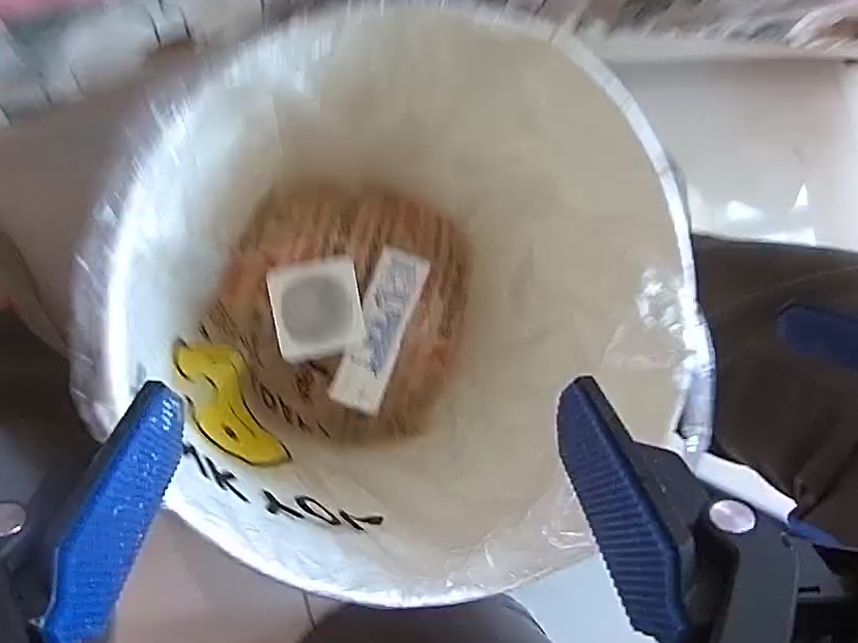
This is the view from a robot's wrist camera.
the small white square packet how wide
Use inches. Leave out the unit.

2.5

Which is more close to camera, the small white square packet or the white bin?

white bin

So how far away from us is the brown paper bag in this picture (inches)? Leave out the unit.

19.0

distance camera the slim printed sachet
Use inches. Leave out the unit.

18.0

